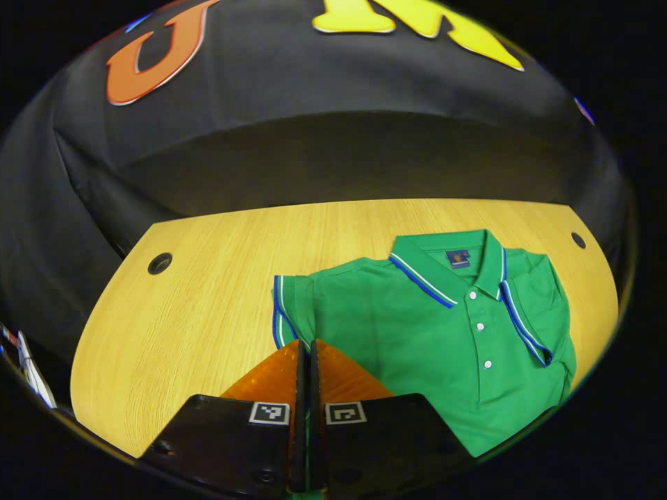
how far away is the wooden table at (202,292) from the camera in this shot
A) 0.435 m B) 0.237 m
B

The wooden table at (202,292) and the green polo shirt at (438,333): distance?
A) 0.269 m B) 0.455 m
A

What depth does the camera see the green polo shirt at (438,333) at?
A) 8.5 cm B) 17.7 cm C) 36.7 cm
B

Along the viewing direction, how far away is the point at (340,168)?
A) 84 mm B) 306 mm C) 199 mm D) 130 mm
B

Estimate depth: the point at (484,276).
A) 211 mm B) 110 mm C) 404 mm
A

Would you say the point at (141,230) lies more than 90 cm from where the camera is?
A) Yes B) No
B

